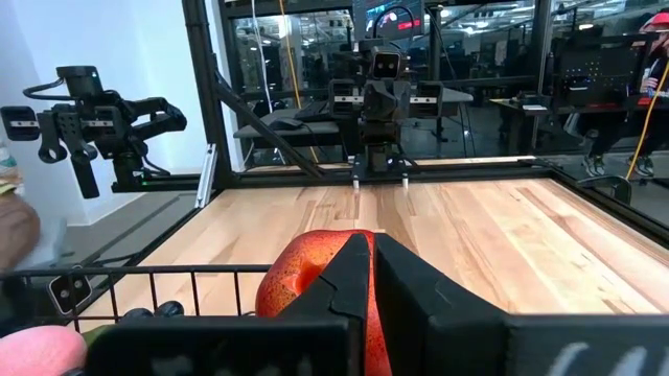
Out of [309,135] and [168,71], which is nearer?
[309,135]

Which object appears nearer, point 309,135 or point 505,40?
point 309,135

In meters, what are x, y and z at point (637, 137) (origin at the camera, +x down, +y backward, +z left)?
(-0.375, -2.476, -2.183)

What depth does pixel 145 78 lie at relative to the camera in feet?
8.970

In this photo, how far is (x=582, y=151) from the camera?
325.2cm

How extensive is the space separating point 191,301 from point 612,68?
255.3 cm

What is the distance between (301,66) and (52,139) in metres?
3.175

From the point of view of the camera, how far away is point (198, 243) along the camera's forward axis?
536mm

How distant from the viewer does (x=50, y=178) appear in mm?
2061

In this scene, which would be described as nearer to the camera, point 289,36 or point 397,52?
point 397,52

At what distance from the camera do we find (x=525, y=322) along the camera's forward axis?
35 mm

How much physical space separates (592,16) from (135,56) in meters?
4.062

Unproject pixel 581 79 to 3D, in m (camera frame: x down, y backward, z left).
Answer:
(-0.658, -2.037, -1.459)

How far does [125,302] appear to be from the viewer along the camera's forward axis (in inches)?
15.93

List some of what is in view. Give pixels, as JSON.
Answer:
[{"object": "red apple", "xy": [304, 282]}]

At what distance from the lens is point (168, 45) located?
2.946 m

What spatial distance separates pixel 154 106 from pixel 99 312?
606mm

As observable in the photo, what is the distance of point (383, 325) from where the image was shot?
0.089m
